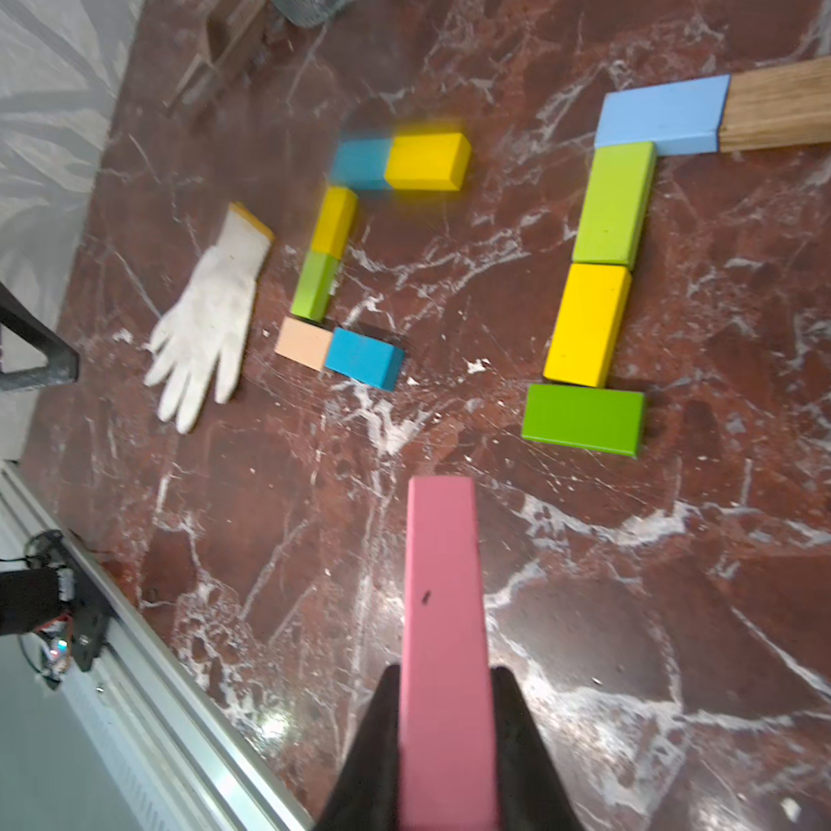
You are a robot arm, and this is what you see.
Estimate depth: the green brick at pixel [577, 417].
From the lens, the green brick at pixel [577, 417] is about 245 mm away.

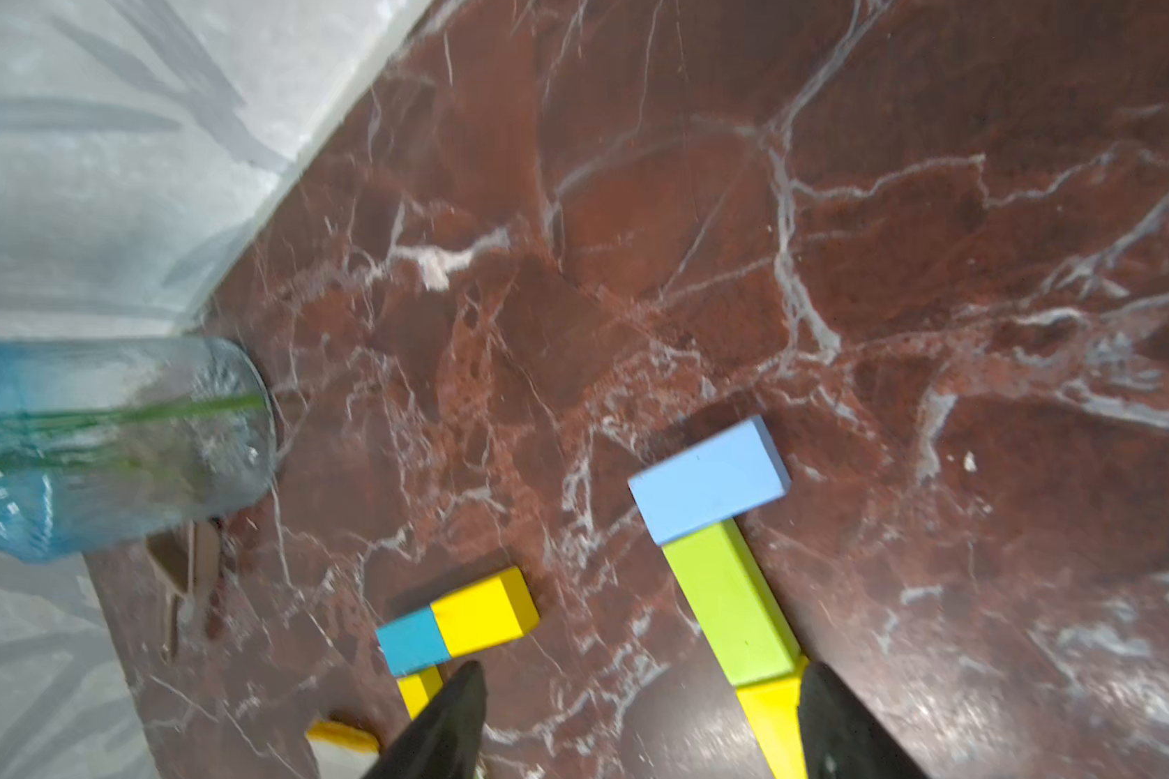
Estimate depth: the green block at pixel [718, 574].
From the lens, the green block at pixel [718, 574] is about 191 mm away.

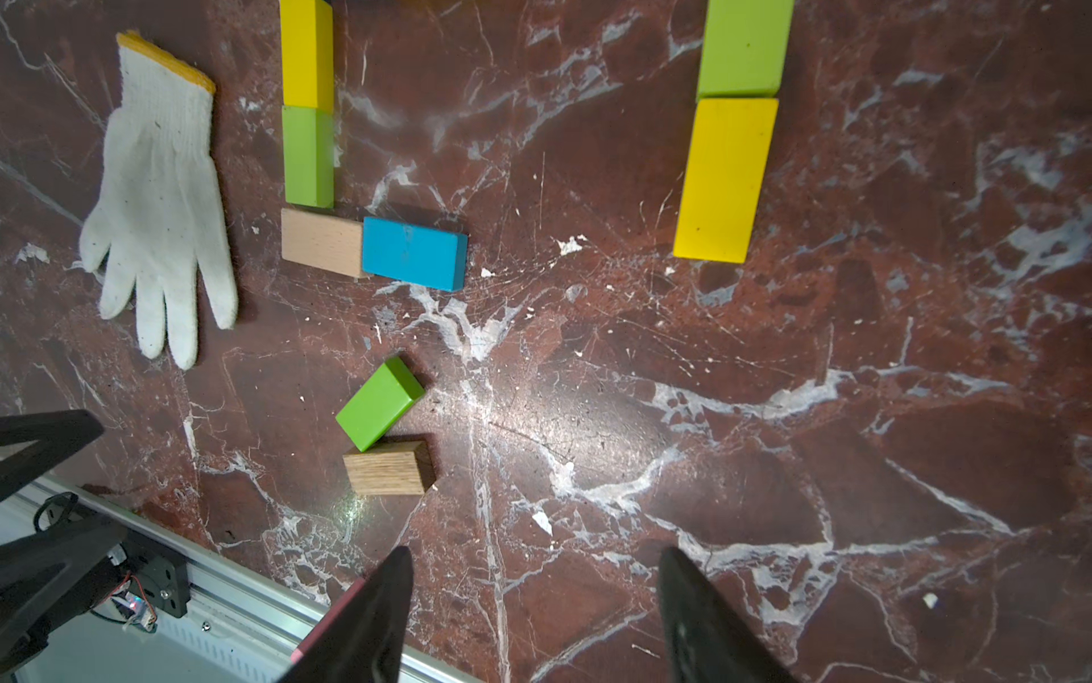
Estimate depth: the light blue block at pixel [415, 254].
From the lens, the light blue block at pixel [415, 254] is about 214 mm away.

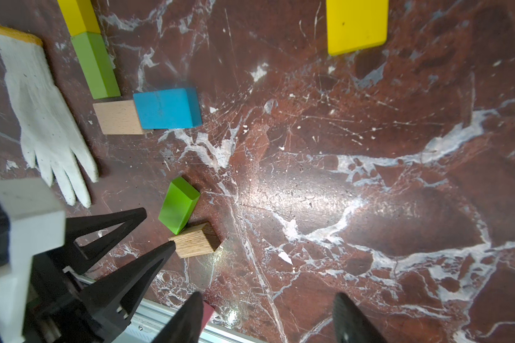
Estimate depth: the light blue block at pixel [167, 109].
From the lens, the light blue block at pixel [167, 109] is about 176 mm away.

